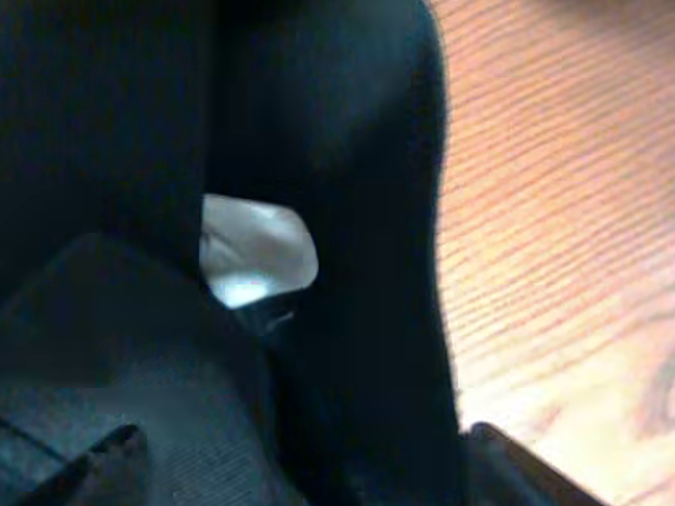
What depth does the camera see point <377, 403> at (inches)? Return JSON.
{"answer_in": 6.8}

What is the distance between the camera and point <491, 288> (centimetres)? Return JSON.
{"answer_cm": 20.5}

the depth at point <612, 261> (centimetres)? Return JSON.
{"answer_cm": 22.2}

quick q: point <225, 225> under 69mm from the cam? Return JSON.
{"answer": false}

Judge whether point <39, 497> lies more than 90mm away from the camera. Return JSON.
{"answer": false}

